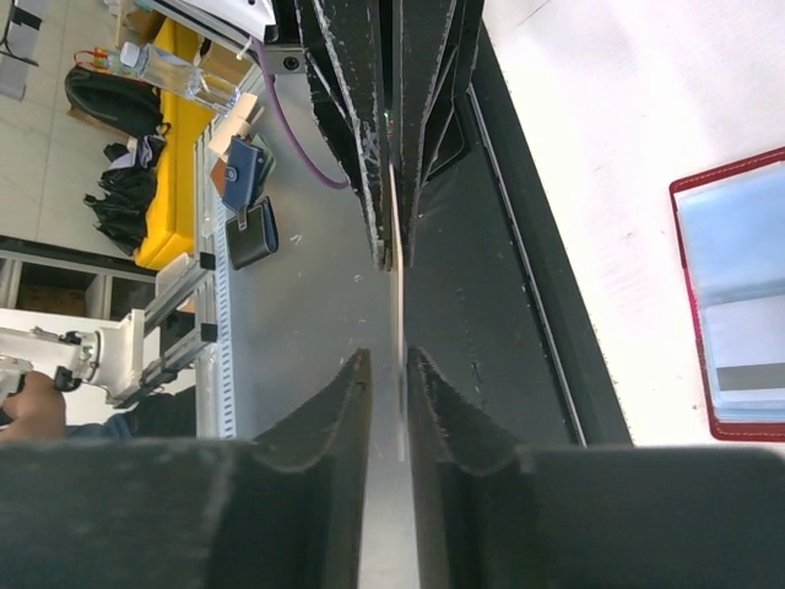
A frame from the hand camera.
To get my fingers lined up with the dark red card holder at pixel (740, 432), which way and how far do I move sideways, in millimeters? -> It's 187mm right.
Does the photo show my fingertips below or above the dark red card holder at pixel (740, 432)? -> In the photo, the fingertips are above the dark red card holder at pixel (740, 432).
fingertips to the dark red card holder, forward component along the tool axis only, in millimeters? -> That'd be 26mm.
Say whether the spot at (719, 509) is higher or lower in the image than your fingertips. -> The spot at (719, 509) is lower in the image.
